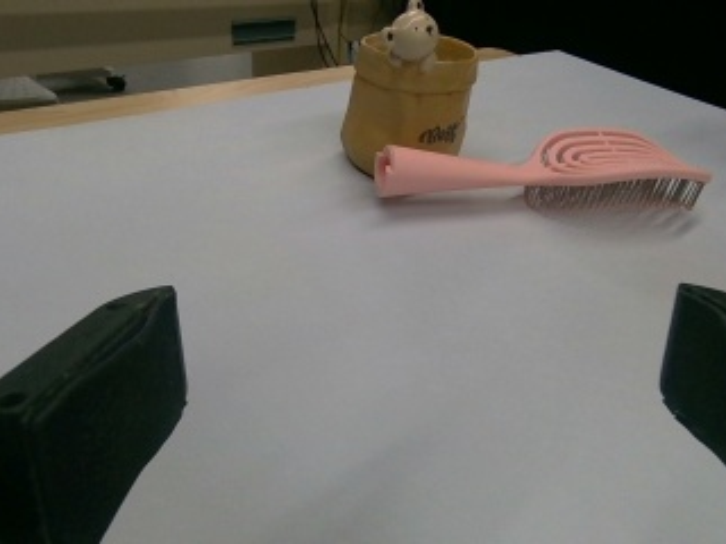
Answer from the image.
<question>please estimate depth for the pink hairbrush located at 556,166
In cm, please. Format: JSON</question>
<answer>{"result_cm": 30.8}</answer>
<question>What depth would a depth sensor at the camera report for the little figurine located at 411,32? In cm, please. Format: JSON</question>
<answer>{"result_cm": 26.4}</answer>
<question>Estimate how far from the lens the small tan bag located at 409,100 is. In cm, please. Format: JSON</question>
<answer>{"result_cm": 29.3}</answer>
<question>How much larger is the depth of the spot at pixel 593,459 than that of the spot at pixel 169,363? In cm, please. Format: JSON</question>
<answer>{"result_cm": 10.0}</answer>
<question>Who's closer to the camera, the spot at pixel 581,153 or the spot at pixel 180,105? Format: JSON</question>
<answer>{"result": "spot at pixel 581,153"}</answer>
